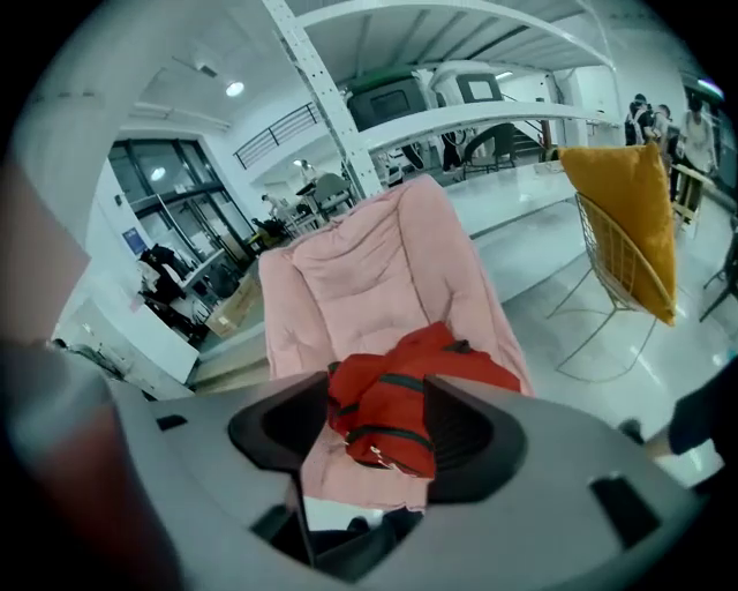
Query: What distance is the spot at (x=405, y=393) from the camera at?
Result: The spot at (x=405, y=393) is at a depth of 0.239 meters.
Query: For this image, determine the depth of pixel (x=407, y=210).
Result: Relative to the camera, pixel (x=407, y=210) sits at a depth of 0.435 meters.
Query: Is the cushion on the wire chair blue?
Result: No, it is mustard yellow.
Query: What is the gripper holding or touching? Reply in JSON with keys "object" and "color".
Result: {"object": "cloth item with dark stripes", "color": "red"}
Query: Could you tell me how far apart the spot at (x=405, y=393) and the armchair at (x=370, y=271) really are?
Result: The segment joining the spot at (x=405, y=393) and the armchair at (x=370, y=271) has a length of 0.346 meters.
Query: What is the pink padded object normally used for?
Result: Sitting and relaxing
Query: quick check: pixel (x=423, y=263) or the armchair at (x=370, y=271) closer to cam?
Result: When pixel (x=423, y=263) and the armchair at (x=370, y=271) are compared by distance to the camera, the closer is pixel (x=423, y=263).
